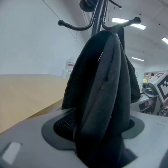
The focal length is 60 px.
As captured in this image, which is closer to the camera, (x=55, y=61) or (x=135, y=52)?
(x=55, y=61)

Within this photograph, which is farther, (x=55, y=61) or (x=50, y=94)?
(x=55, y=61)

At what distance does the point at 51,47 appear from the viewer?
1.08 m

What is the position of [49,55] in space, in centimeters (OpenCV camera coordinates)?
(-77.4, -62.2, 110.7)

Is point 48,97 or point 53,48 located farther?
point 53,48

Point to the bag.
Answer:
[104,80]

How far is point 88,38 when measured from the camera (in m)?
2.83

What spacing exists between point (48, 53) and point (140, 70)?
5.85 meters

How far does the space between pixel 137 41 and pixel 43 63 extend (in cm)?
479.4

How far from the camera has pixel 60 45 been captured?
4.249ft

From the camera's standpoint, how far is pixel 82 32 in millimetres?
2052

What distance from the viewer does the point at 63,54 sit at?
1.52m

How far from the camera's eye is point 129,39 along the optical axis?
7.525 ft

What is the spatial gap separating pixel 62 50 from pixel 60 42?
24.1cm

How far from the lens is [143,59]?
2909mm

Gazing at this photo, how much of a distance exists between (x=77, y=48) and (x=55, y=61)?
4.253ft

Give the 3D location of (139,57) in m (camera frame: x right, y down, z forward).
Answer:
(4.533, -2.266, 3.000)

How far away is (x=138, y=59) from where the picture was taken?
3.13 m
